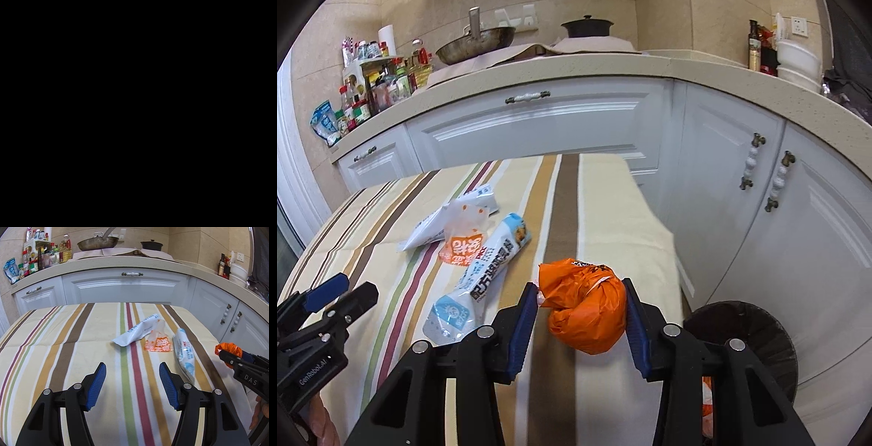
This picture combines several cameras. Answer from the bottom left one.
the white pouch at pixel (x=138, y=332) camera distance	8.4 inches
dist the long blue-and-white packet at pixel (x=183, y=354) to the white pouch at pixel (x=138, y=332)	3.7 inches
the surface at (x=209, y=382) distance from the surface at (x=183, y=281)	27.5 inches
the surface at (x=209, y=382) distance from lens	6.1 inches
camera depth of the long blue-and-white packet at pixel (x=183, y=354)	7.0 inches
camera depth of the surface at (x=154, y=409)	5.0 inches
